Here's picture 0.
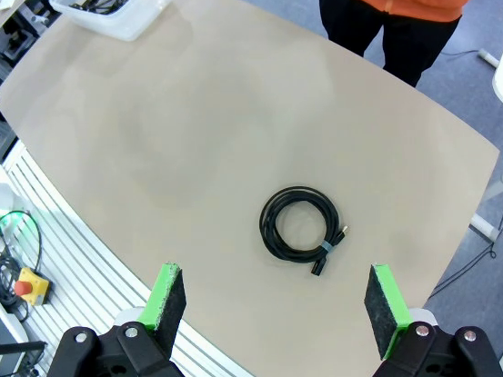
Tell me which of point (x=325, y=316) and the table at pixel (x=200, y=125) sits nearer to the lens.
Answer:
point (x=325, y=316)
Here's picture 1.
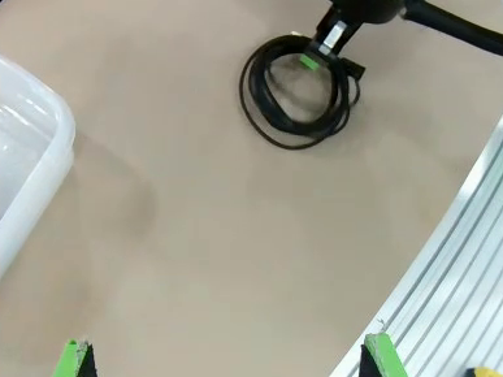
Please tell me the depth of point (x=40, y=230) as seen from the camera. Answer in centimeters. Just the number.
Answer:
46.8
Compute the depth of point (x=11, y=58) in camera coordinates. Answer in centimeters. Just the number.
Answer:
50.4
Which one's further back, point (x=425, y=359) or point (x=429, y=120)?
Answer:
point (x=425, y=359)
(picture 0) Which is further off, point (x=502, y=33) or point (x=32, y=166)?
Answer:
point (x=502, y=33)
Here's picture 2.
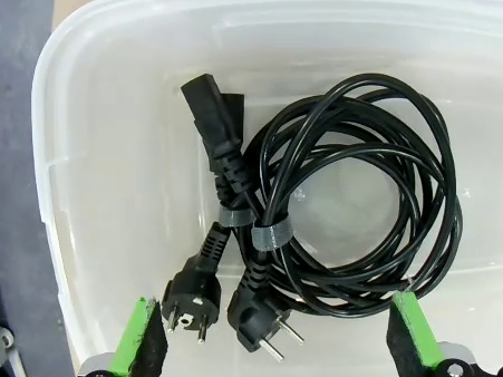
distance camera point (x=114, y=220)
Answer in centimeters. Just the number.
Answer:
21.1
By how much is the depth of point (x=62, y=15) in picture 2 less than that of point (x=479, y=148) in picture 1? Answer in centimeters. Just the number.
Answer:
31.8
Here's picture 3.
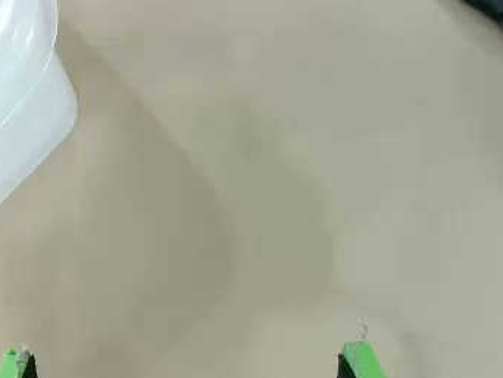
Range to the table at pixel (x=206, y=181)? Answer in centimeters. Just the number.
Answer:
24.8
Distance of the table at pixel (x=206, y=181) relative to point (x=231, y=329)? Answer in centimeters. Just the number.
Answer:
6.9
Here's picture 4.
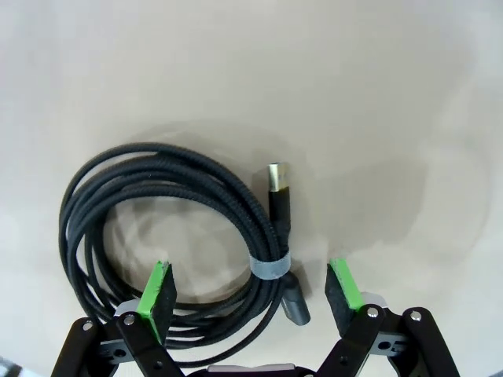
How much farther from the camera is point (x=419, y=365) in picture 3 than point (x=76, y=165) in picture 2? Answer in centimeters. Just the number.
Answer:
6.1
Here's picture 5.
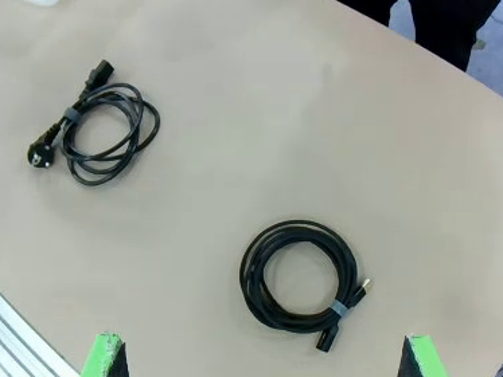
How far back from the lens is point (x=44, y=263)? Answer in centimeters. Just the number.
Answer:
57.5
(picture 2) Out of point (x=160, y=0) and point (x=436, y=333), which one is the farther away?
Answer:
point (x=436, y=333)
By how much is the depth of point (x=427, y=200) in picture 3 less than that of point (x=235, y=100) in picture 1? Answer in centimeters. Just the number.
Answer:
28.2
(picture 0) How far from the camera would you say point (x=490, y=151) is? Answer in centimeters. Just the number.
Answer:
52.3
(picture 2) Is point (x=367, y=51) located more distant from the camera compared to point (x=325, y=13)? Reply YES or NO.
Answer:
YES
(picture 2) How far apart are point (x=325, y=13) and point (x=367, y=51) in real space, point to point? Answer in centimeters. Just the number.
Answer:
7.1
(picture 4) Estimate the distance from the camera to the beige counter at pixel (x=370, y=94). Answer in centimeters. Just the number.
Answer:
12.0
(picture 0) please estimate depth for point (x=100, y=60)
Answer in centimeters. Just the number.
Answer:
71.6
